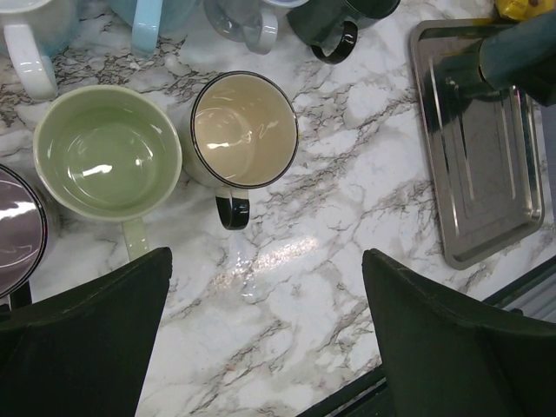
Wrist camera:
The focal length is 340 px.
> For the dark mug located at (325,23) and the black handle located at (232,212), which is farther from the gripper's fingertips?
dark mug
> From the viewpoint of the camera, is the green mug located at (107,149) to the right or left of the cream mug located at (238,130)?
left
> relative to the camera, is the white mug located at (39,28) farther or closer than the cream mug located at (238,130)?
closer
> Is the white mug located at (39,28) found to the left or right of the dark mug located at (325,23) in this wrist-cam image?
left
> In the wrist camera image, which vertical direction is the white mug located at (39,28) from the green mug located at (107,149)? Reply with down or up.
up
